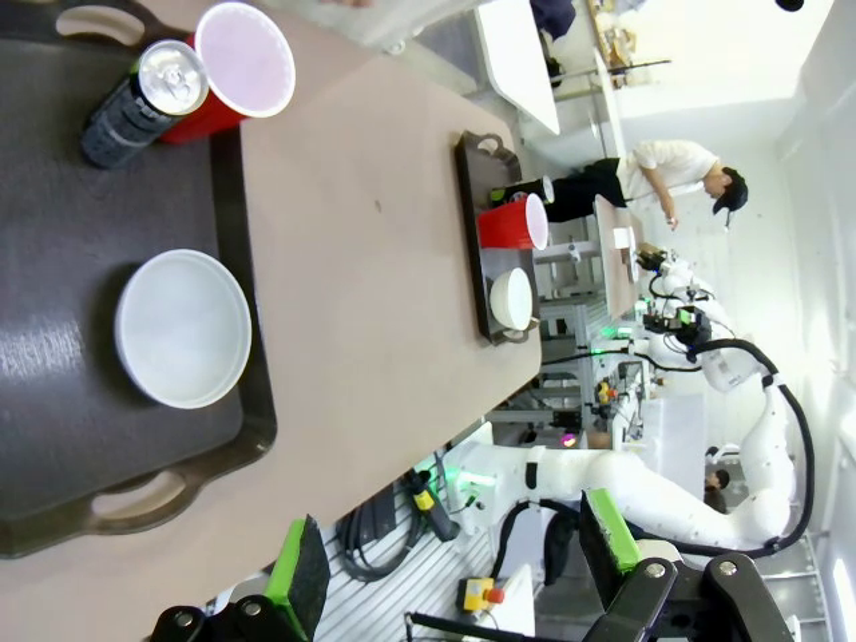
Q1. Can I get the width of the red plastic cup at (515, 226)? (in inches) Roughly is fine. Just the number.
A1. 3

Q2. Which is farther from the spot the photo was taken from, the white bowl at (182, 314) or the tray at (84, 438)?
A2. white bowl

